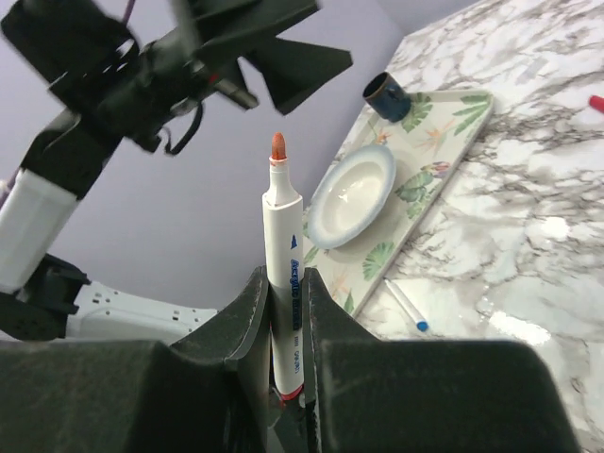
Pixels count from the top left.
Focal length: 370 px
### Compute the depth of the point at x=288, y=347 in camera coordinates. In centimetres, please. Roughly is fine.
14 centimetres, roughly.

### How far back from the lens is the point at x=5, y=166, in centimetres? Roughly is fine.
About 63 centimetres.

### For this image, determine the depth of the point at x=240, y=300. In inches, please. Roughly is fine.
Approximately 4 inches.

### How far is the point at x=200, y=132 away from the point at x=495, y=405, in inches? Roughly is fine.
It comes to 32 inches.

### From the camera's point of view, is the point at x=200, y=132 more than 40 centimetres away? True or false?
true

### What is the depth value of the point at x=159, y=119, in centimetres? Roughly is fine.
Roughly 32 centimetres.

